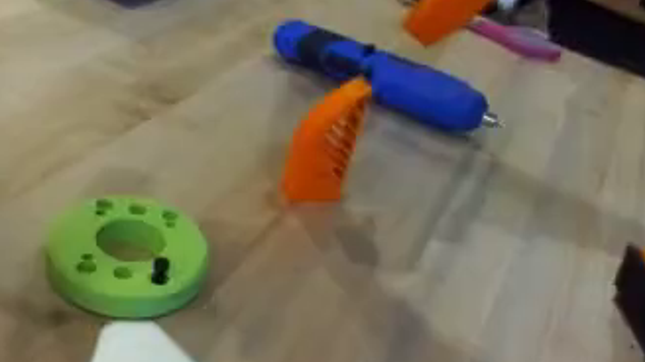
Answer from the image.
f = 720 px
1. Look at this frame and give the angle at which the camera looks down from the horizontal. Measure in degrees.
31 degrees
